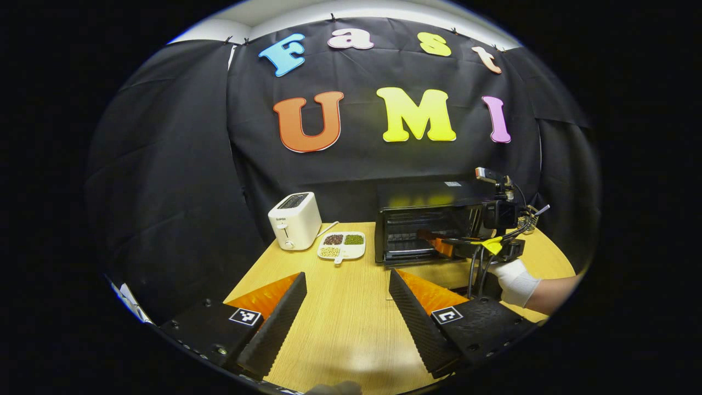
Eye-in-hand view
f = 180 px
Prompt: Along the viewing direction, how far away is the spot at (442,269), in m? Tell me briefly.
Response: The estimated depth of the spot at (442,269) from the camera is 0.399m.

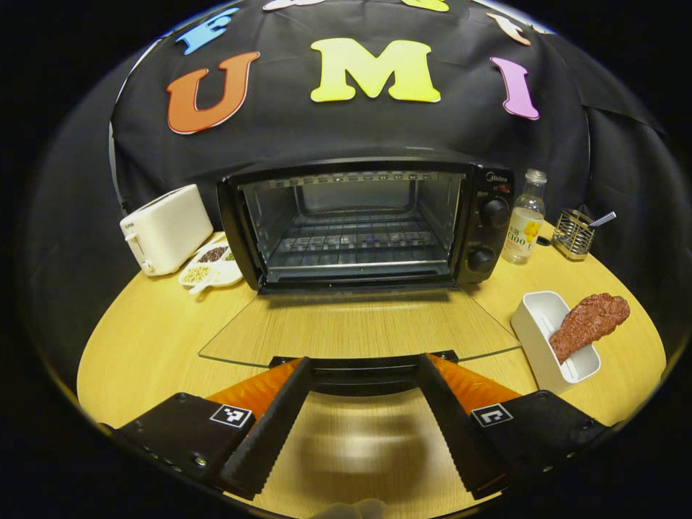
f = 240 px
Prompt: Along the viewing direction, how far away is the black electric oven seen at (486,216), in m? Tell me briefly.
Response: The estimated depth of the black electric oven seen at (486,216) from the camera is 0.212m.

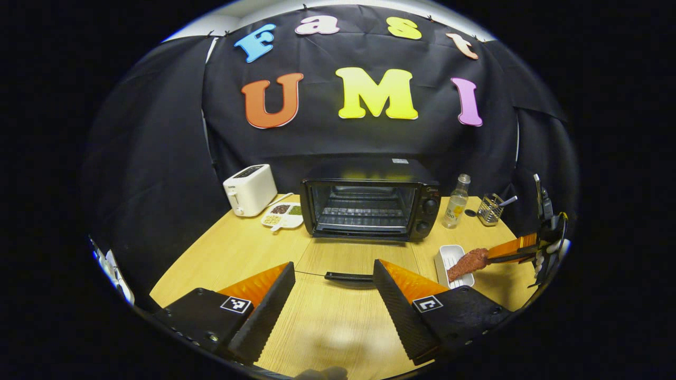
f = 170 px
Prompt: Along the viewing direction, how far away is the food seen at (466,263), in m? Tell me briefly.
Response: The estimated depth of the food seen at (466,263) from the camera is 0.250m.

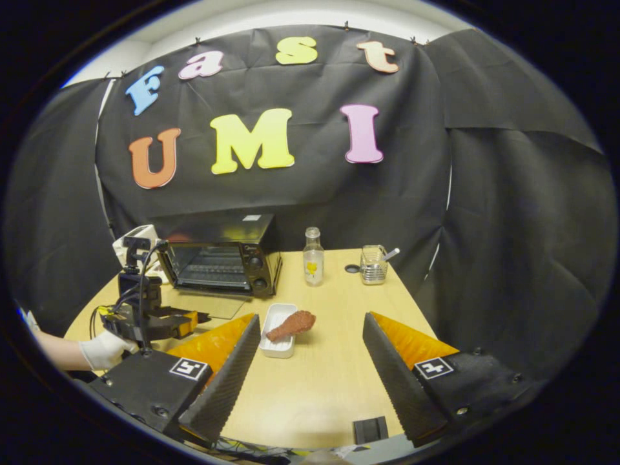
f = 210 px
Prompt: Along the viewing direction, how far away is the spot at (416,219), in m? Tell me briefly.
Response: The estimated depth of the spot at (416,219) from the camera is 0.892m.

